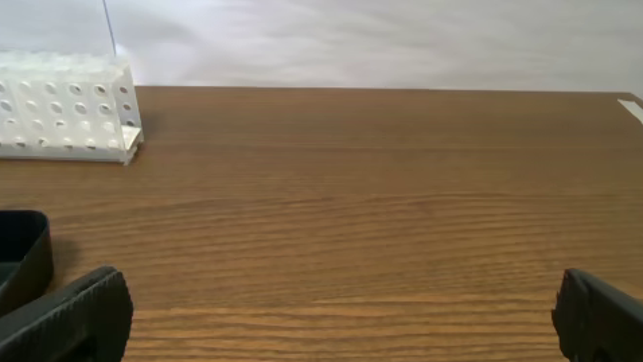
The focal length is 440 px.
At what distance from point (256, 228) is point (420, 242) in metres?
0.14

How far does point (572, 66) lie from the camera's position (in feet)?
2.10

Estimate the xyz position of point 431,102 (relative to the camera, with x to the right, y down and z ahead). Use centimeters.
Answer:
(15.4, -11.0, 60.6)

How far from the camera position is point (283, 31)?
0.58 metres

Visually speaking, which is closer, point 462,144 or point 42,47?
point 462,144

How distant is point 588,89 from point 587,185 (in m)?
0.29

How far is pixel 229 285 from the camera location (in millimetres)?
326

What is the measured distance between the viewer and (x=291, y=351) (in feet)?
0.93

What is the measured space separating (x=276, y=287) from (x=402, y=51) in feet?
1.35

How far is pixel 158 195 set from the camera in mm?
409

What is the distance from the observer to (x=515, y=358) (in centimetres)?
28.3

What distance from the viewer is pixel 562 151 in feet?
1.68

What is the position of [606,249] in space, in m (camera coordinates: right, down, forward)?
(0.249, 0.060, 0.372)

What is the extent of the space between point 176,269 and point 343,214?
0.481 ft

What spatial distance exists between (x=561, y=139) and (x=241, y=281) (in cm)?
43.4

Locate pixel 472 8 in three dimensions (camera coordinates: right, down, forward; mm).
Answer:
(207, -235, 579)

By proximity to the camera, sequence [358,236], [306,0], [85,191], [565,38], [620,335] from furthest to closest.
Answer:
1. [565,38]
2. [306,0]
3. [85,191]
4. [358,236]
5. [620,335]

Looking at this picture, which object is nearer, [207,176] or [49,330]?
[49,330]

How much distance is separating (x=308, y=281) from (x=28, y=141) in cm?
31.7

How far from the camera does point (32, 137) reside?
1.435 feet

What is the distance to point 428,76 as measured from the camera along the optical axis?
0.63 metres

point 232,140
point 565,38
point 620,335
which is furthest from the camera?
point 565,38

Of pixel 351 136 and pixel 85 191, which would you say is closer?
pixel 85 191
